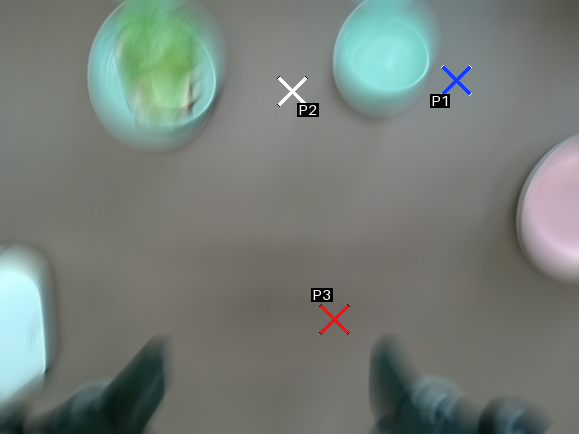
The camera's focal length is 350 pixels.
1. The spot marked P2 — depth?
21.7 in
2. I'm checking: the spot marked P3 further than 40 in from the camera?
No
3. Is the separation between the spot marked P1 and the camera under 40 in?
Yes
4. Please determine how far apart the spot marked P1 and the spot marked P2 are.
10.0 in
